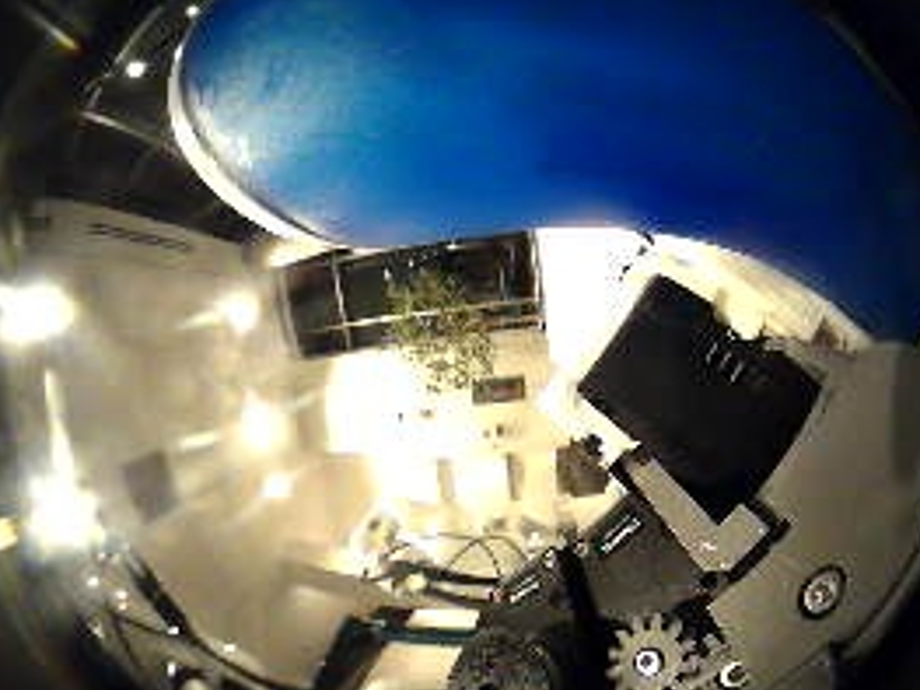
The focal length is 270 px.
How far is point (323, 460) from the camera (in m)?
3.194
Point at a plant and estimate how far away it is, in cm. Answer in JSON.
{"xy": [442, 330], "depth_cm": 247.6}
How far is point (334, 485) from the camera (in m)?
3.201
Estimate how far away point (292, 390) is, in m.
3.144
